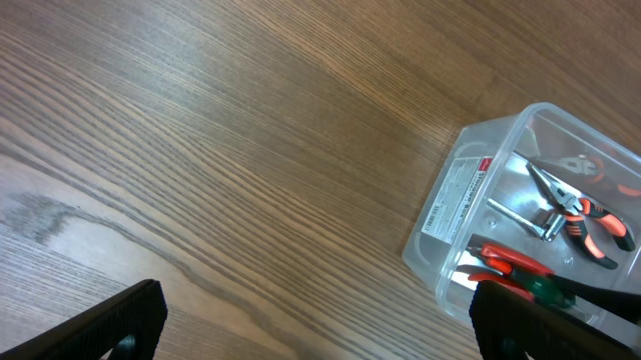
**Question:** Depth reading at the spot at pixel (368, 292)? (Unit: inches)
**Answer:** 13.6

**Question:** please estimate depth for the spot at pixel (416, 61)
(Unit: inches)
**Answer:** 13.0

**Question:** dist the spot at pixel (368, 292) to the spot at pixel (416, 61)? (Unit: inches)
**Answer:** 9.6

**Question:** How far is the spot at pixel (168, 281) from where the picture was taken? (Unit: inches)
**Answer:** 12.1

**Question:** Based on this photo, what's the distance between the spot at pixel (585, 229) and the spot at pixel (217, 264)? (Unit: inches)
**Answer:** 16.1

